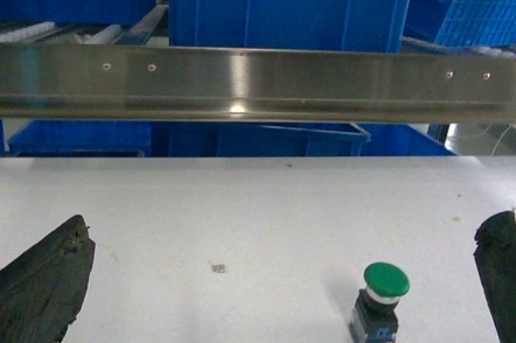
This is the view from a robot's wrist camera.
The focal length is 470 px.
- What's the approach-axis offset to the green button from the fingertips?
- The green button: 19.3 centimeters.
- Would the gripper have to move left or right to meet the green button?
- Going by the photo, right.
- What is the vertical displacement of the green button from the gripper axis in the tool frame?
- You need 22.8 centimeters down.
